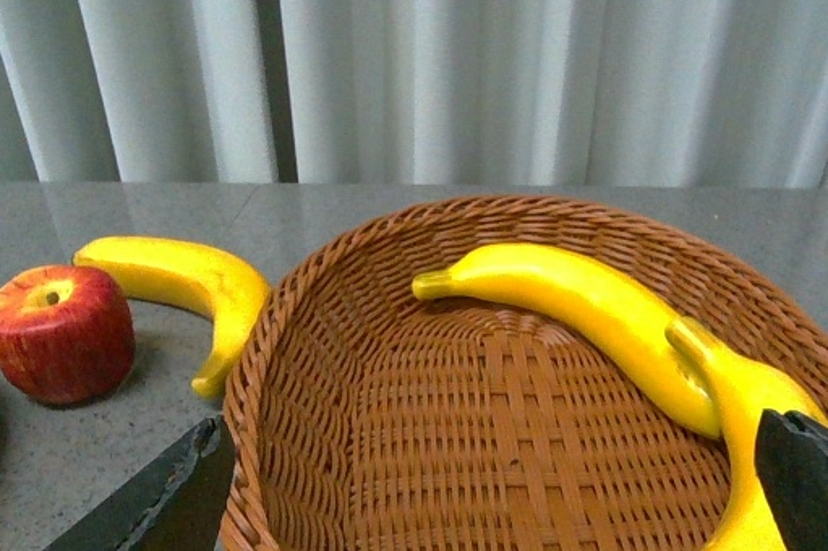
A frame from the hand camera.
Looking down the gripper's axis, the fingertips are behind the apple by nineteen centimetres.
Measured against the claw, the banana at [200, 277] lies left.
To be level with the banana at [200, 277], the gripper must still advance twenty-six centimetres.
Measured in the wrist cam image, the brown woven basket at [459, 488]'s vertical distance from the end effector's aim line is fifteen centimetres down.
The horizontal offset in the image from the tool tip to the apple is nineteen centimetres left.
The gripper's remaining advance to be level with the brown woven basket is twelve centimetres.
